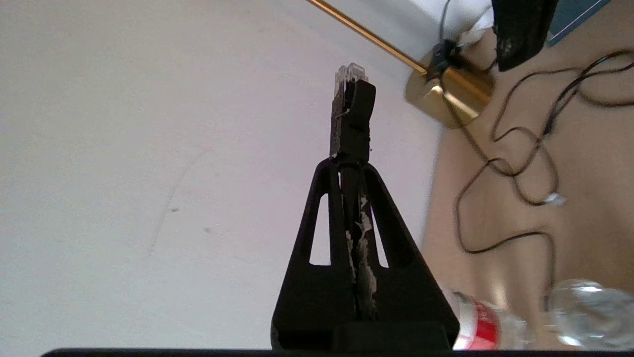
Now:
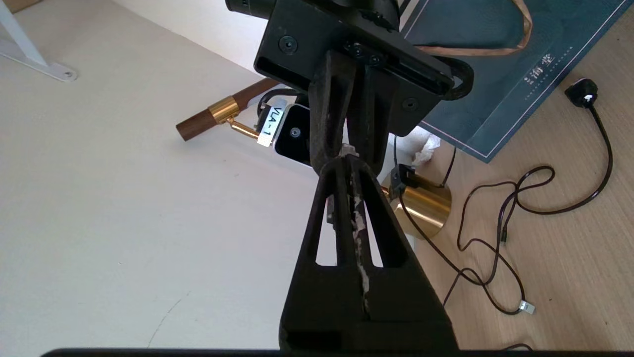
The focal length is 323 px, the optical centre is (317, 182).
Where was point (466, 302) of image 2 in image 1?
[489, 191]
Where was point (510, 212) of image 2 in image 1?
[566, 101]
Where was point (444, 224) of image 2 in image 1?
[479, 114]
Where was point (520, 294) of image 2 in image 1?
[553, 186]
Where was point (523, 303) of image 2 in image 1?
[553, 195]
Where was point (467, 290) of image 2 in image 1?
[493, 180]
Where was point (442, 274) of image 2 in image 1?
[466, 164]
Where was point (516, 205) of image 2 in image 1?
[576, 94]
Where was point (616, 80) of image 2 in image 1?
out of view
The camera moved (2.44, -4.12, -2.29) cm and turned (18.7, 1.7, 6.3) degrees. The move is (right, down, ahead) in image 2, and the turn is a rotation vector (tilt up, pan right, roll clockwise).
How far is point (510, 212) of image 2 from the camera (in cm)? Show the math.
Same point in image 1: (566, 101)
Lens distortion: small
Without the rotation = (566, 101) rotated by (-18.7, -1.7, -6.3) degrees = (538, 184)
Shift in x = 538 - 510 = 28 px
Pixels from centre = 538 - 317 = 221 px
Depth = (focal length × move right - pixels from centre × move ahead) / shift = (323 × 2.44 - 221 × (-2.29)) / 28 = (788.12 - (-506.09)) / 28 = 1294.21 / 28 = 46.2 cm
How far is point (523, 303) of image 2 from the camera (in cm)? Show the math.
Same point in image 1: (553, 195)
Lens distortion: small
Without the rotation = (553, 195) rotated by (-18.7, -1.7, -6.3) degrees = (557, 277)
Shift in x = 557 - 523 = 34 px
Pixels from centre = 557 - 317 = 240 px
Depth = (focal length × move right - pixels from centre × move ahead) / shift = (323 × 2.44 - 240 × (-2.29)) / 34 = (788.12 - (-549.6)) / 34 = 1337.72 / 34 = 39.3 cm
